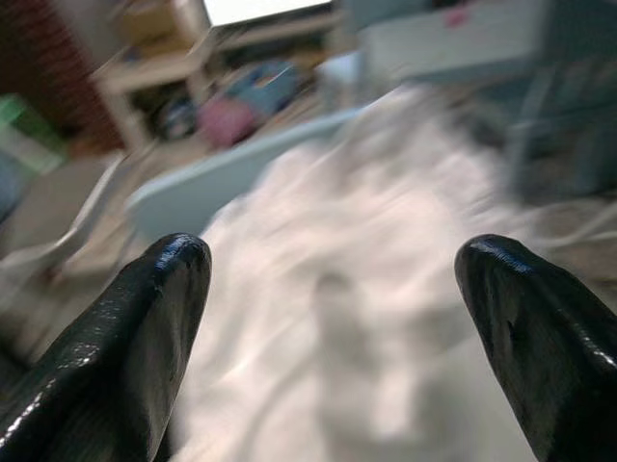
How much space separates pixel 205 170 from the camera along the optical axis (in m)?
0.396

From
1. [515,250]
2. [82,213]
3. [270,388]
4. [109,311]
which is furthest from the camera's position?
[82,213]

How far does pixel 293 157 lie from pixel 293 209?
0.157 ft

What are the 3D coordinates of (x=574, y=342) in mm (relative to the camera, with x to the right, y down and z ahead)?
(42, 18, 62)

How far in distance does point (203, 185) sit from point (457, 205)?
245 mm

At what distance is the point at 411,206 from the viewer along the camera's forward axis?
0.271m

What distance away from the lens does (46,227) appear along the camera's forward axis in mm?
857

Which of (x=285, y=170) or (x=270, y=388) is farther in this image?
(x=285, y=170)

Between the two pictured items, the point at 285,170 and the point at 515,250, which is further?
the point at 285,170

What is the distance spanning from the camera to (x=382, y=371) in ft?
0.577

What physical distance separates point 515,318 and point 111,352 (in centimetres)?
7.3

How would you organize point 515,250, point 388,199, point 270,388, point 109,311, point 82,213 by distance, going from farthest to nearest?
point 82,213 > point 388,199 > point 270,388 > point 515,250 > point 109,311

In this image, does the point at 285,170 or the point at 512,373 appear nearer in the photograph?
the point at 512,373

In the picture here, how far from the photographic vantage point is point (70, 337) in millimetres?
59

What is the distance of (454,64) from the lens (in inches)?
37.30

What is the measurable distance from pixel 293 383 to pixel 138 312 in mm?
143

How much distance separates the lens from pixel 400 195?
0.281 meters

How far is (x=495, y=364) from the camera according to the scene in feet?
0.279

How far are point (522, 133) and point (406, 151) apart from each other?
84.7 cm

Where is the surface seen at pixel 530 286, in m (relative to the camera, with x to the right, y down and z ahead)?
(0.041, 0.011, 0.074)

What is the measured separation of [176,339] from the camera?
0.079 m

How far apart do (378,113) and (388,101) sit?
0.061 ft

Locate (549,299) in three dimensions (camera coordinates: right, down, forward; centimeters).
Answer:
(4.2, 1.2, 6.9)
